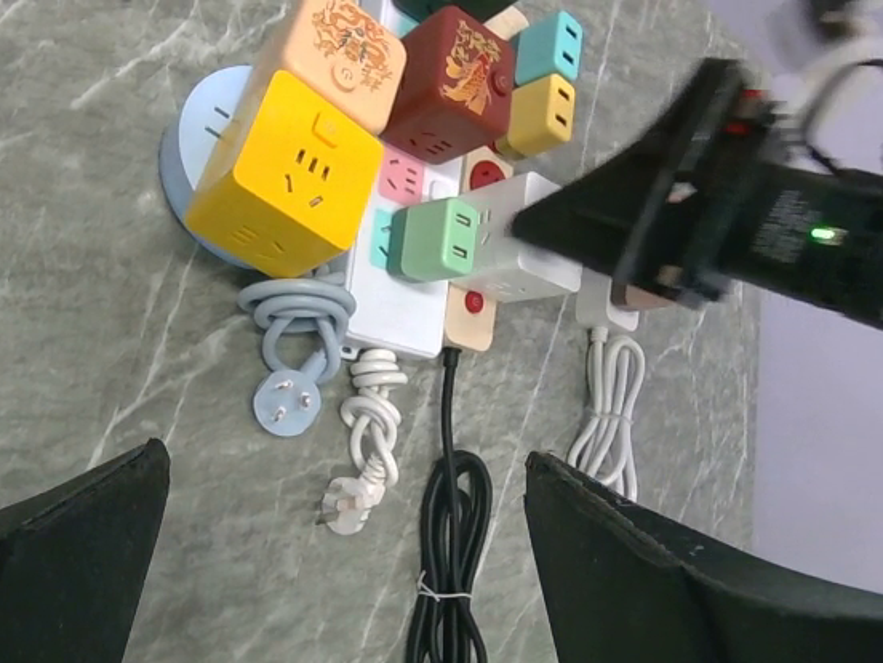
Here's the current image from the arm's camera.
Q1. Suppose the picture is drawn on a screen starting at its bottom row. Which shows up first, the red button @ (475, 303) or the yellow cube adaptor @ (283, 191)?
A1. the red button

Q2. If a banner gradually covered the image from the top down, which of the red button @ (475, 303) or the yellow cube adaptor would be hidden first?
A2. the yellow cube adaptor

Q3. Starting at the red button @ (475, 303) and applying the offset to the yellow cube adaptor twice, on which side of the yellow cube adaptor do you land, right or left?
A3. left

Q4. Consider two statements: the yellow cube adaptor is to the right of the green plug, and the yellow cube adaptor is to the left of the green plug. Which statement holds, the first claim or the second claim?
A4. the second claim

